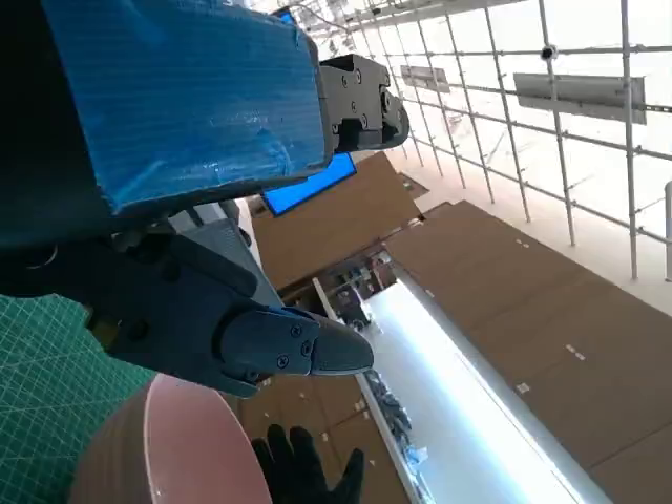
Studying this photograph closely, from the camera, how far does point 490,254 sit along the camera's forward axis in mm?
3041

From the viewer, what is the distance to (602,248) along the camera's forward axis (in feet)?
9.843

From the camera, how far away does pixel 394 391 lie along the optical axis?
2.831 metres

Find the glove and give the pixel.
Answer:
(306, 474)

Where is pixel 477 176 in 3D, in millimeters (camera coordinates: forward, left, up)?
(4405, -1529, 832)

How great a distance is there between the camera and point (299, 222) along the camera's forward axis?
427.9 centimetres

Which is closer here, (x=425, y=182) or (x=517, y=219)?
(x=517, y=219)

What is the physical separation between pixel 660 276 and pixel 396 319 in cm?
181.1

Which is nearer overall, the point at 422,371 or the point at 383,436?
the point at 383,436

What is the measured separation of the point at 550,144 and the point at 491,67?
83.1 centimetres

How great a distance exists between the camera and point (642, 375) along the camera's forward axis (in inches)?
74.24

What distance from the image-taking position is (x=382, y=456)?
213.5 cm

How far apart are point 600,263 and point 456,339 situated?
121.6 centimetres

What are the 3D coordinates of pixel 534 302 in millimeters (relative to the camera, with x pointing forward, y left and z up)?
(2505, -1225, -296)

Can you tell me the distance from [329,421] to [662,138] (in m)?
2.524

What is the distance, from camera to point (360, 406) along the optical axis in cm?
244.6

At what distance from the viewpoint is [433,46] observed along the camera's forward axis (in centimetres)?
411.8
